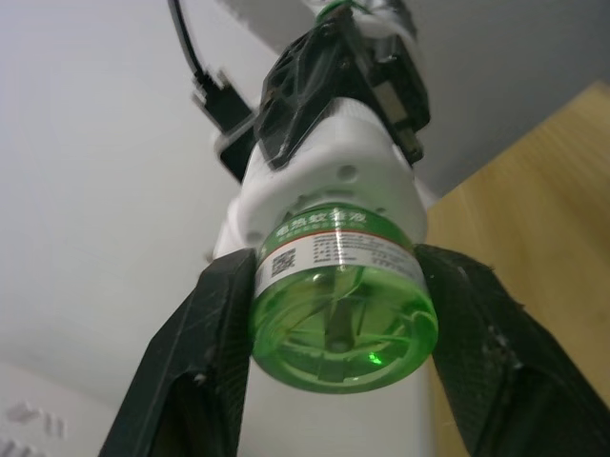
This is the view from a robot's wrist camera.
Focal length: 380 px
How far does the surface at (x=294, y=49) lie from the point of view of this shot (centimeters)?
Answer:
14.2 centimeters
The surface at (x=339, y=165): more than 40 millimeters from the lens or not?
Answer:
yes
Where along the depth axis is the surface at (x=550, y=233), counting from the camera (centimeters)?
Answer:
39.7 centimeters
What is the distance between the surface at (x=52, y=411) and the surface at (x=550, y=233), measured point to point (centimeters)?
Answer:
44.8 centimeters
